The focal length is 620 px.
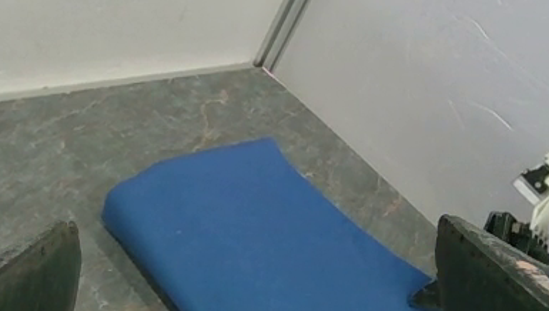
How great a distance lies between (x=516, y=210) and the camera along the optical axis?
821 mm

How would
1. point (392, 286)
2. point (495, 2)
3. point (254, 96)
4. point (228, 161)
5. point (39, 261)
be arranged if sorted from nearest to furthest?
point (39, 261), point (392, 286), point (228, 161), point (495, 2), point (254, 96)

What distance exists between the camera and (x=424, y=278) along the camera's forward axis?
0.66 metres

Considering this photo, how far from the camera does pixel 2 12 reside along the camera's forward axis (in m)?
0.64

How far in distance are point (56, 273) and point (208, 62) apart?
82.8 centimetres

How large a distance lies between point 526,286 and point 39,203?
1.851 feet

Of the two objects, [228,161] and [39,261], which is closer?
[39,261]

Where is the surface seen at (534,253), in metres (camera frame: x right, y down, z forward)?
(0.235, 0.088, 0.560)

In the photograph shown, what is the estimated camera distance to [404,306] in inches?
24.16

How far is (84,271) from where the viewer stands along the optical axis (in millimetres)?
556

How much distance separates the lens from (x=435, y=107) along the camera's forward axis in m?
0.87

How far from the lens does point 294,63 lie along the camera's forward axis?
3.350 feet

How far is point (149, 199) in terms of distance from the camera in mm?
577

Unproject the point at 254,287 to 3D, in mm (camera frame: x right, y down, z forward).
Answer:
(-18, 117, 548)

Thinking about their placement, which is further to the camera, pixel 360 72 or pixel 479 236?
pixel 360 72

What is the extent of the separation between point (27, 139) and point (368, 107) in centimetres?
50.3

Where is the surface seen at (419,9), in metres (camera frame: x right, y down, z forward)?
(0.203, -0.204, 0.863)

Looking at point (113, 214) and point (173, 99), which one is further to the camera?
point (173, 99)

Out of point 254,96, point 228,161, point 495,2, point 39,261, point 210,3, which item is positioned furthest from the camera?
point 254,96

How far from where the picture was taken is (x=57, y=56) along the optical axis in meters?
0.73

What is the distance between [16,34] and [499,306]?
66.9 centimetres

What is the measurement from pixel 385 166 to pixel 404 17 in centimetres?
22.1

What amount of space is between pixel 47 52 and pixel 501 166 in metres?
0.59
